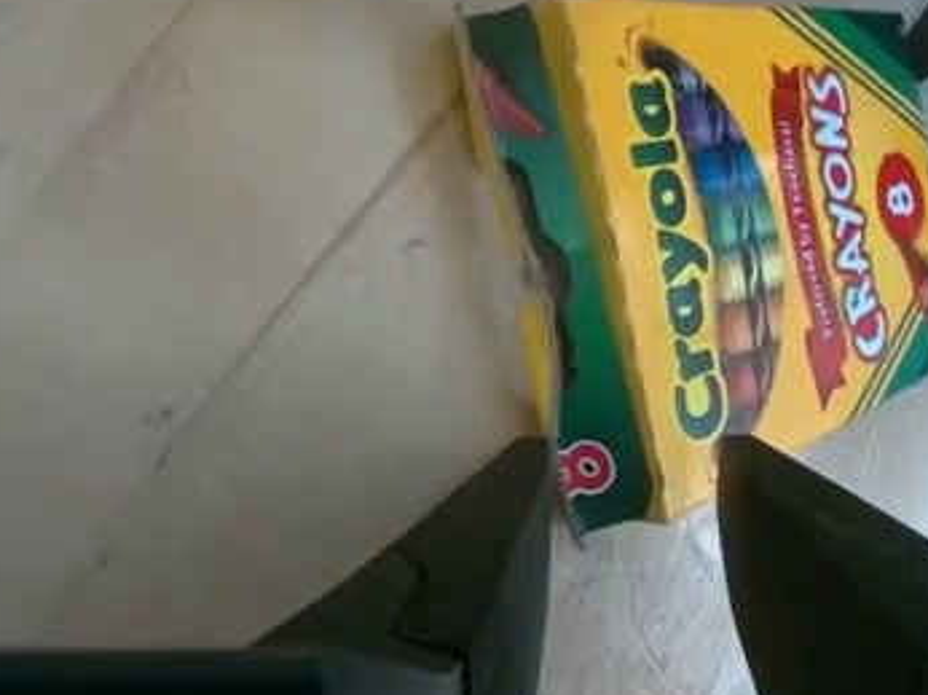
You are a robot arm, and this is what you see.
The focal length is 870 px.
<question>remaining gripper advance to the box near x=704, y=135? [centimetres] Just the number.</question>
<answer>2.0</answer>
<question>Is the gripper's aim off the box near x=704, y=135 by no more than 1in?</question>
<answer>no</answer>
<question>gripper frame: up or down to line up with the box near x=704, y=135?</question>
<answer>up</answer>
